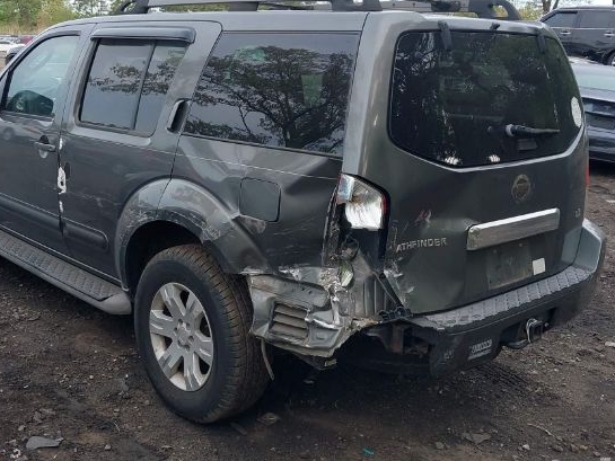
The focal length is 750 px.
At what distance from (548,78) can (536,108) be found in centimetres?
23

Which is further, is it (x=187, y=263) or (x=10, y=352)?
(x=10, y=352)

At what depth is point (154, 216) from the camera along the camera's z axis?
349 cm

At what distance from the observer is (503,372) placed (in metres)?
4.31

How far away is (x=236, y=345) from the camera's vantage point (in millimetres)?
3165

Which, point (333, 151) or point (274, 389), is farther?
point (274, 389)

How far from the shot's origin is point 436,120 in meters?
3.04

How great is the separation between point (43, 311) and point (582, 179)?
3329 millimetres

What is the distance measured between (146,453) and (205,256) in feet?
2.94

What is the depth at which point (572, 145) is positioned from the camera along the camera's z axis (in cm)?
375

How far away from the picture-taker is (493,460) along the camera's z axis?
3407 millimetres

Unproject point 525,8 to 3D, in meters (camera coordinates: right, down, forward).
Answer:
(12.95, -13.26, 44.98)

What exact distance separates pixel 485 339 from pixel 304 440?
95 cm

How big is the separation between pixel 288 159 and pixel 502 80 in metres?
1.08

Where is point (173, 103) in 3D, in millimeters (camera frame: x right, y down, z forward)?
(-648, -615, 3557)

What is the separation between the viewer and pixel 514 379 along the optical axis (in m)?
4.23

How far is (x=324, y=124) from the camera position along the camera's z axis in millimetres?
2974

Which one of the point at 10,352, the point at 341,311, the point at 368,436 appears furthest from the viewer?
the point at 10,352

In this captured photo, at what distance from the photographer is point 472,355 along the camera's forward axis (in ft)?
10.3

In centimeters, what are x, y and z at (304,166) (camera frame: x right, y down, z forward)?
(-1, -26, 296)

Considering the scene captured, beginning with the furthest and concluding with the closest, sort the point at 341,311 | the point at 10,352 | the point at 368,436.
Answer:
the point at 10,352, the point at 368,436, the point at 341,311

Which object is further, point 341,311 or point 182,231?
point 182,231

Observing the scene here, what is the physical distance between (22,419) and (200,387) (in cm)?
88
